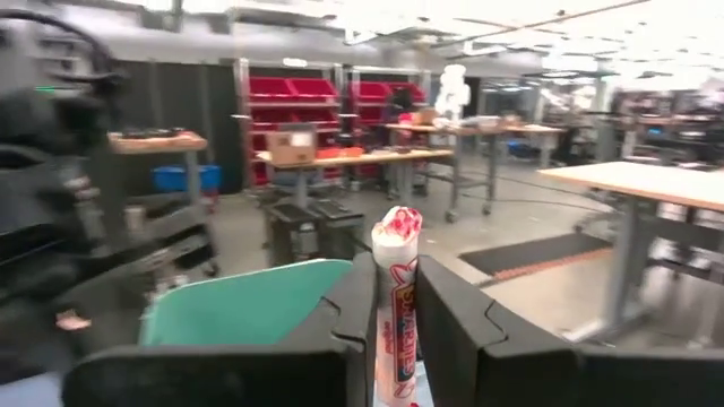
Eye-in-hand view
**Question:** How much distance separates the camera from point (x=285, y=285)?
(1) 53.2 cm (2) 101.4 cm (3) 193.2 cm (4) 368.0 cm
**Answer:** (1)

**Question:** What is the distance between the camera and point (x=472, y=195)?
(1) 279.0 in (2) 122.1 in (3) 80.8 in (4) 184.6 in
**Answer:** (4)

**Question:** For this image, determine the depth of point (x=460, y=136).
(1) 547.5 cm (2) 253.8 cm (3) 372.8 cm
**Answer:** (3)

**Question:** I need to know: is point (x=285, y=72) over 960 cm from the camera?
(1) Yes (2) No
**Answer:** (2)

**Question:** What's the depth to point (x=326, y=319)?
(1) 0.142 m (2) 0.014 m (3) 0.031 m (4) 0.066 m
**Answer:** (4)

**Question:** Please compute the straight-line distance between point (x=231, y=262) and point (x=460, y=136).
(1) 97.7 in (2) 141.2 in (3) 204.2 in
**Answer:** (1)

